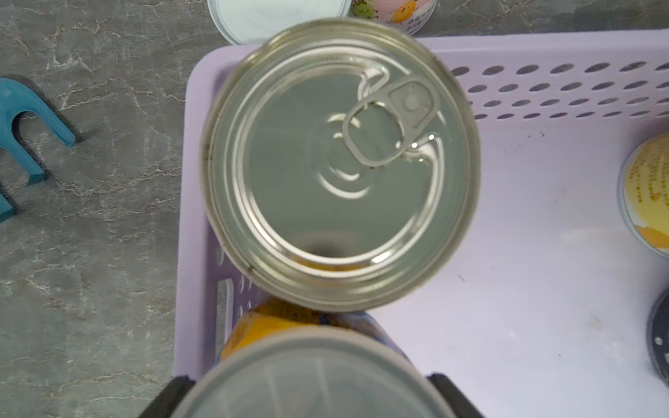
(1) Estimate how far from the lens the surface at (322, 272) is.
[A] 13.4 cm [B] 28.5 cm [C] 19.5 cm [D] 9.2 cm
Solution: D
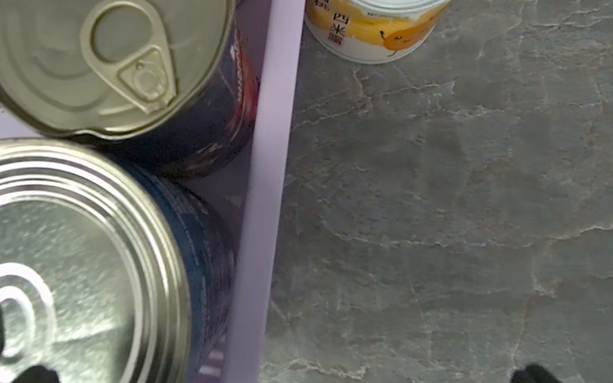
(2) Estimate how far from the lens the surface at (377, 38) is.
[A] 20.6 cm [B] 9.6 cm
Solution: A
